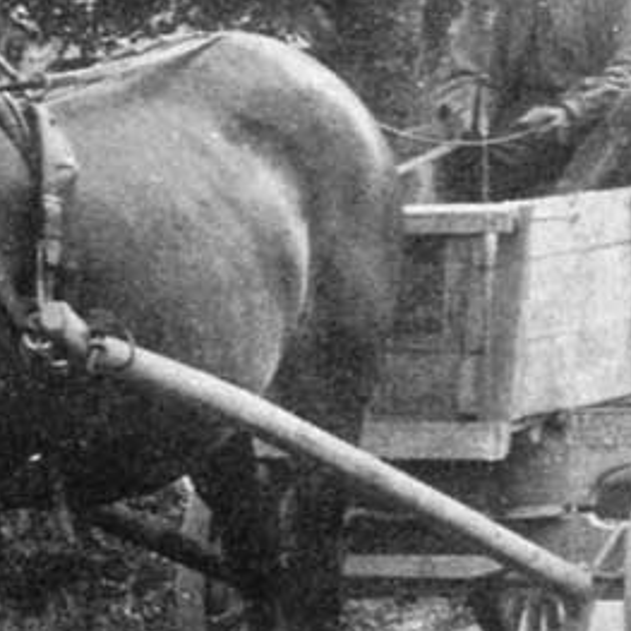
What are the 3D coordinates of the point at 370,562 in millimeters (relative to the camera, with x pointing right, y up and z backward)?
(151, -675, -6663)

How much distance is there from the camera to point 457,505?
6.14 metres

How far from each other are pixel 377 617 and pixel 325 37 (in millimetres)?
3312

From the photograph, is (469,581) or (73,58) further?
(73,58)

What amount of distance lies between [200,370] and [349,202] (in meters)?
0.89

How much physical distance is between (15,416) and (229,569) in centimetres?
138

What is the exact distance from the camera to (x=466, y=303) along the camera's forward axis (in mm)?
6517

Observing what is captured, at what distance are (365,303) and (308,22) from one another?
5.21 meters

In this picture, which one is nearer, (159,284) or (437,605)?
(159,284)

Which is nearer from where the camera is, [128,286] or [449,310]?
[128,286]

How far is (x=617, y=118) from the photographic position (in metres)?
6.95

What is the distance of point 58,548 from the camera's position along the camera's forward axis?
8880mm

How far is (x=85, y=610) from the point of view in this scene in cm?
848

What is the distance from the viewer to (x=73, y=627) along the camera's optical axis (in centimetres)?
829

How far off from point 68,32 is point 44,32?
0.11 meters

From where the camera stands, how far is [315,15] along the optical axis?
1130 cm

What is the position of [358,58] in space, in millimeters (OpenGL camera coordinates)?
(211, 1254, -11923)

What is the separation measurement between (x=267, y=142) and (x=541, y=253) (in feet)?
2.71

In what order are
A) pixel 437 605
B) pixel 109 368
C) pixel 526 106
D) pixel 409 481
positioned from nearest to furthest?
1. pixel 109 368
2. pixel 409 481
3. pixel 526 106
4. pixel 437 605

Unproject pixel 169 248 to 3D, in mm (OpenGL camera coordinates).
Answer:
(-333, 153, -5545)

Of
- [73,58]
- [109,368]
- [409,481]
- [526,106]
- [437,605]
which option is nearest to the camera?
[109,368]

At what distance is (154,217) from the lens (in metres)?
5.51

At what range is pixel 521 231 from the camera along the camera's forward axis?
21.0ft
